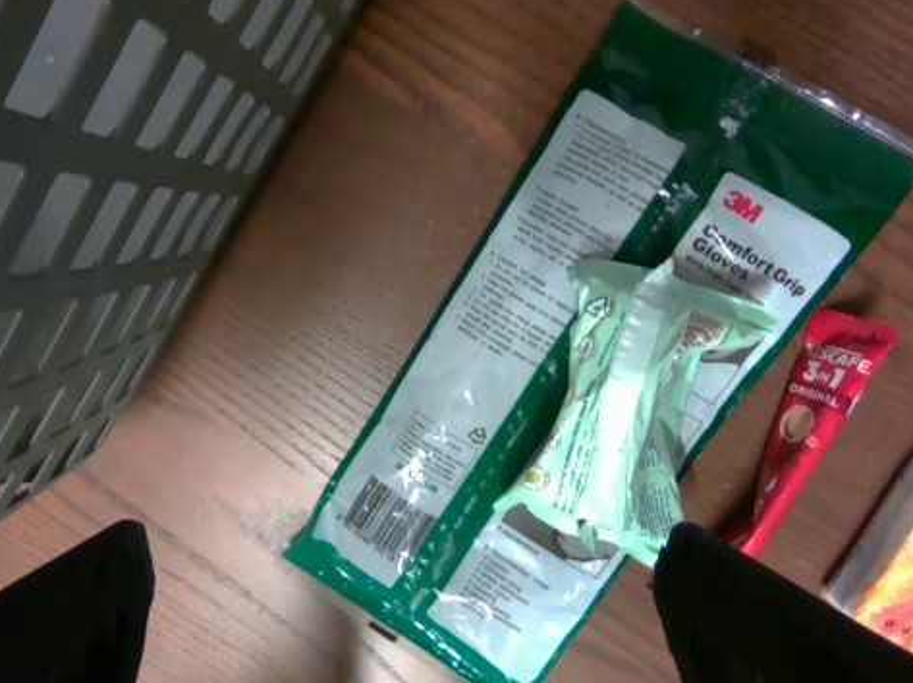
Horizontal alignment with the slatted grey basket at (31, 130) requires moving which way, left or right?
left
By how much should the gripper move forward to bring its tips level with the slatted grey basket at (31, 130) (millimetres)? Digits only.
49
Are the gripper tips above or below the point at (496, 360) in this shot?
below
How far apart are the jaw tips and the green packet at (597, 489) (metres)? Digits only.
0.17
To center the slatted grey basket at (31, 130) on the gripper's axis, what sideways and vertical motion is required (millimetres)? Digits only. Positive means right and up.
(-66, 56)
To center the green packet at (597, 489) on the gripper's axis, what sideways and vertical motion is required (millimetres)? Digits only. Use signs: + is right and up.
(79, -90)
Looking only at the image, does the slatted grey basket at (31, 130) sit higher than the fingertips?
yes
